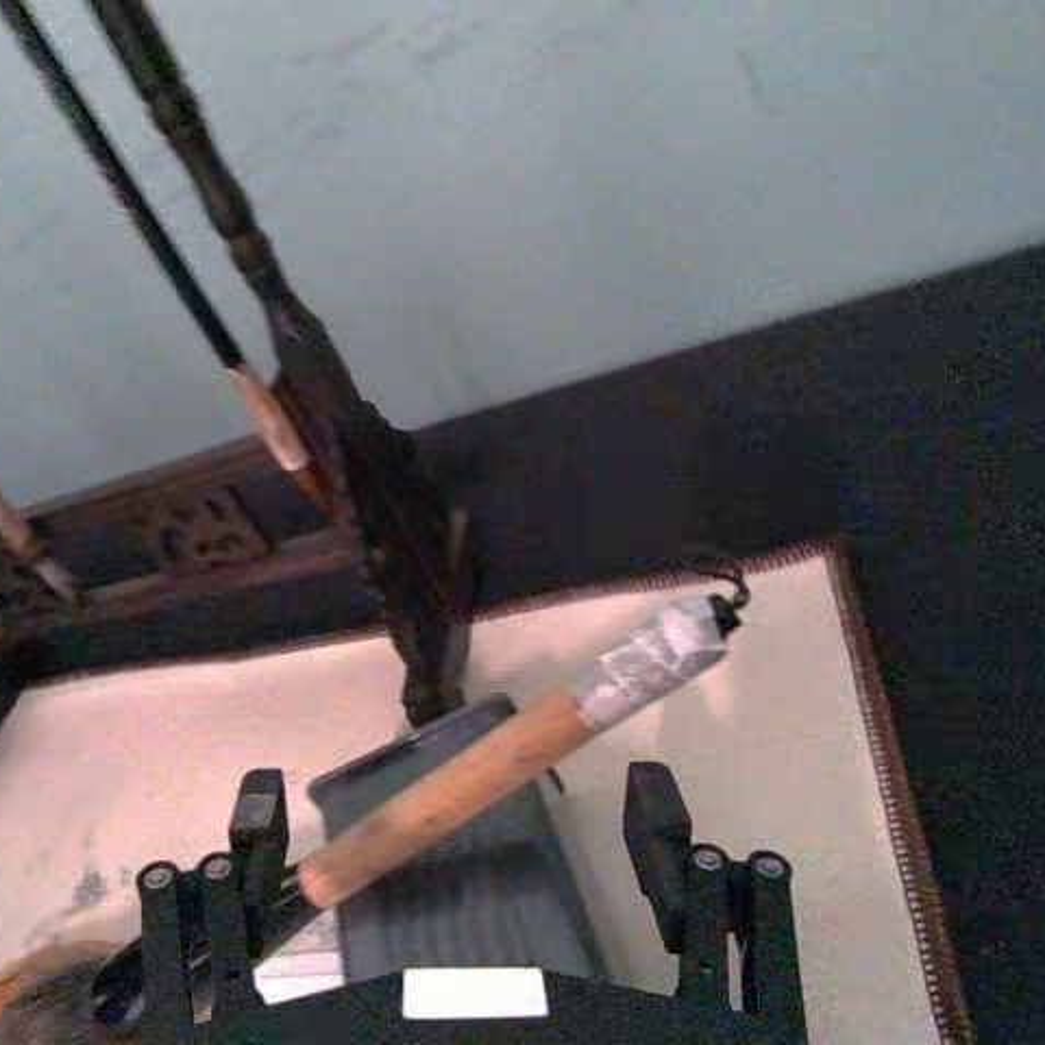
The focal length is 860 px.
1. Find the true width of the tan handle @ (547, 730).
1.3 centimeters, roughly.
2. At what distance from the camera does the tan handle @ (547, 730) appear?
Estimated at 18.0 centimeters.
